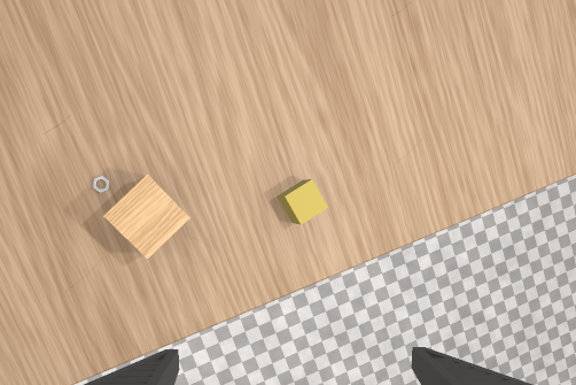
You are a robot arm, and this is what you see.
To face the nut head-on, the hand should translate 0.149 m to the left and 0.049 m up.
To face the block at (147, 216) head-on, the hand should translate 0.105 m to the left and 0.022 m up.
To face the block at (302, 201) head-on, the hand should translate 0.023 m to the right and 0.030 m up.
To face the spot at (355, 221) head-on, the hand should translate 0.079 m to the right and 0.007 m up.
To face the spot at (484, 124) head-on, the hand should translate 0.216 m to the right and 0.102 m up.
To face the spot at (471, 114) head-on, the hand should translate 0.200 m to the right and 0.112 m up.
From the lens, the block at (302, 201) is about 0.438 m away.
